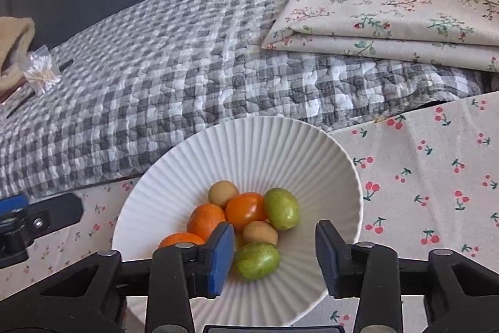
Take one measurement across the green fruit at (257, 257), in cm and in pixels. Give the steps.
Real span ≈ 2.9 cm
Edge pixels: (257, 241), (257, 280)
Apparent span = 280 - 241 = 39 px
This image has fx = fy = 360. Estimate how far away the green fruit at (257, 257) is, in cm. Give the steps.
Depth = focal length × real span / apparent span = 360 × 2.9 / 39 = 26.8 cm
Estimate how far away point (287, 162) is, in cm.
31.3
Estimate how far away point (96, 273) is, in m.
0.080
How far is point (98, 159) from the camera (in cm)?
41.3
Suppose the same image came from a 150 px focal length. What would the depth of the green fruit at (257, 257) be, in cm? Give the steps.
Depth = focal length × real span / apparent span = 150 × 2.9 / 39 = 11.2 cm
